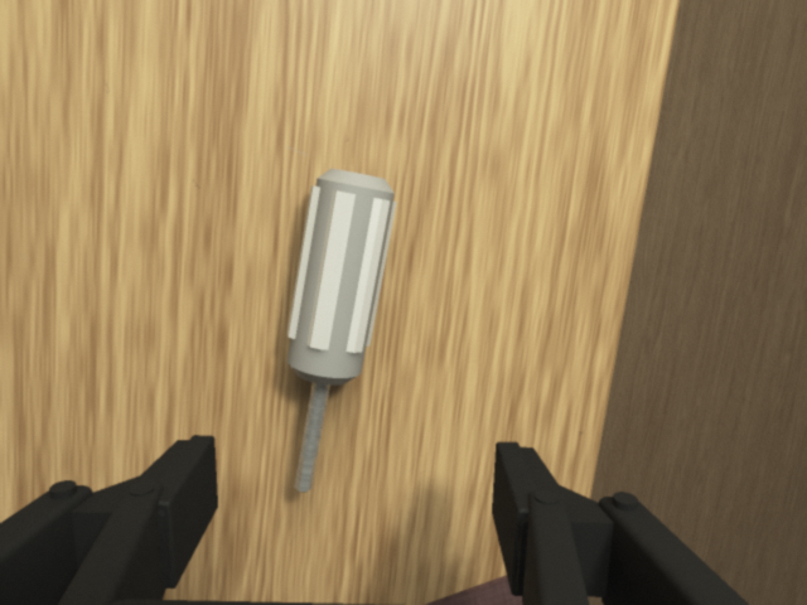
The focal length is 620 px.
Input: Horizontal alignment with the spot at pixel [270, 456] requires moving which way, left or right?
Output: Left
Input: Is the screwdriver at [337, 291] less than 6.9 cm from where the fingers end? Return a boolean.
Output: True
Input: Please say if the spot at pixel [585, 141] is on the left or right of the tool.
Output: Right
